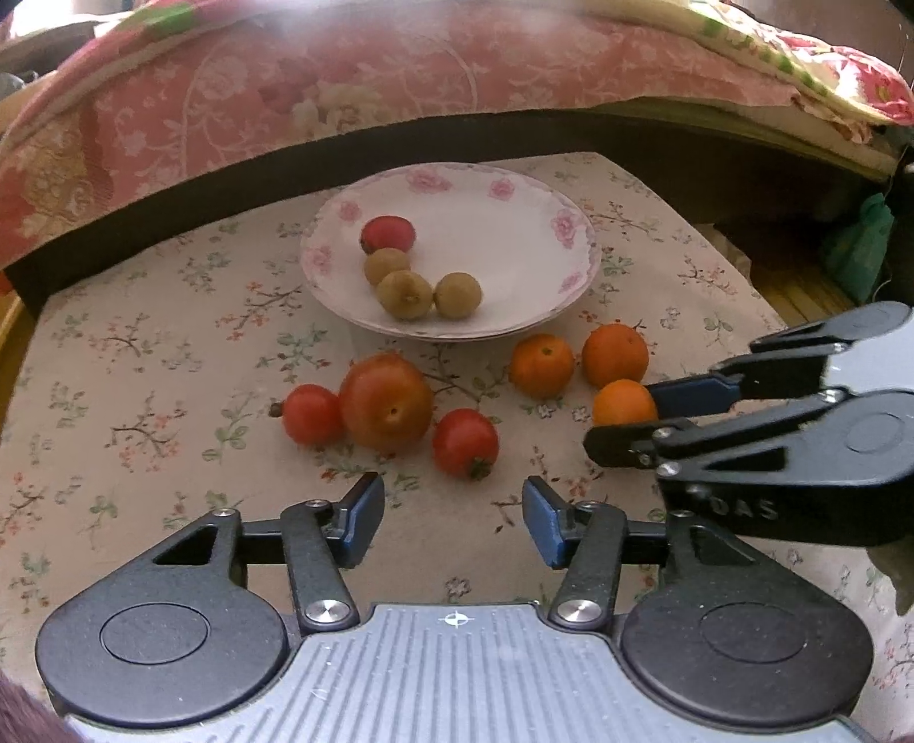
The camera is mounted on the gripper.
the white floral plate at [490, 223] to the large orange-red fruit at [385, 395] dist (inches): 7
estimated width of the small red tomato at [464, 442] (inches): 1
